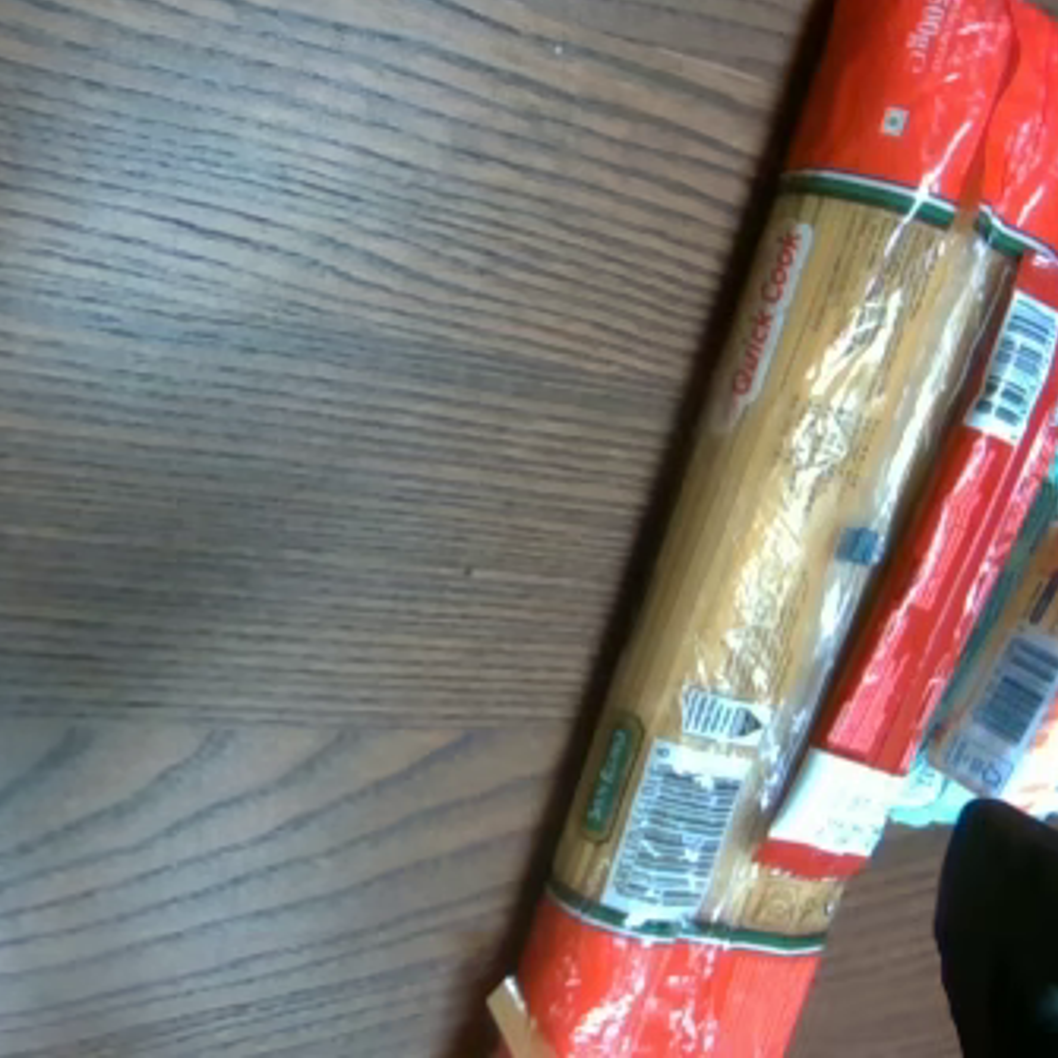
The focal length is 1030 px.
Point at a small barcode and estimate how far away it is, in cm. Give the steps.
Pixel: (1027, 336)
Edges: (994, 434), (1041, 303)
Size in the image = √((1041 - 994)² + (434 - 303)²) = 139 px
Physical size ≈ 3.2 cm
Distance from the camera = focal length × physical size / size in the image = 1030 × 3.2 / 139 = 23.7 cm
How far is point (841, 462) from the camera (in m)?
0.235
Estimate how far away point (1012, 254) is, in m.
0.233
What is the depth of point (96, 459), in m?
0.206
